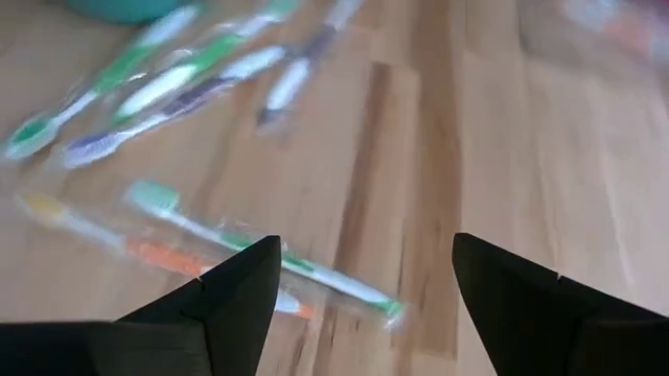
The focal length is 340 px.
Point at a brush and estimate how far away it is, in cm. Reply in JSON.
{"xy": [91, 147], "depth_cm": 22.4}
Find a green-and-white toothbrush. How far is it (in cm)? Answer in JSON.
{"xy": [150, 196], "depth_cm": 21.9}
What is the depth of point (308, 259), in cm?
22.1
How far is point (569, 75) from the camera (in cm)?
35.2
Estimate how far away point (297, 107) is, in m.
0.27
